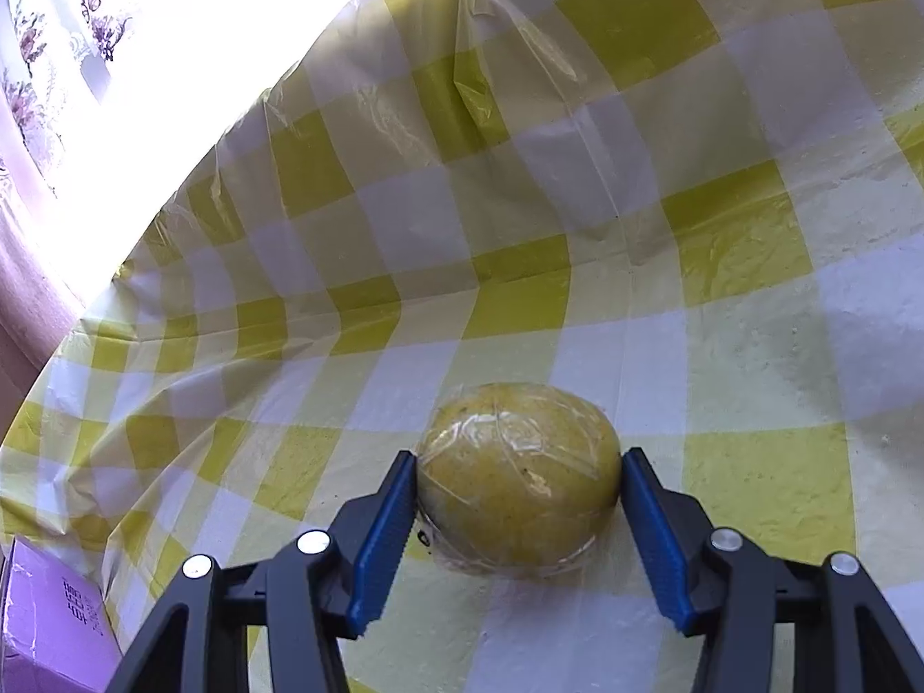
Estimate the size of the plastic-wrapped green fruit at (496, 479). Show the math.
Physical span: about 5.4 cm
Edge pixels: (418, 479), (619, 479)
Span in the image = 619 - 418 = 201 px
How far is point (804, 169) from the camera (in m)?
0.135
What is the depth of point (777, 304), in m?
0.138
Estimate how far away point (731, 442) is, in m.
0.125
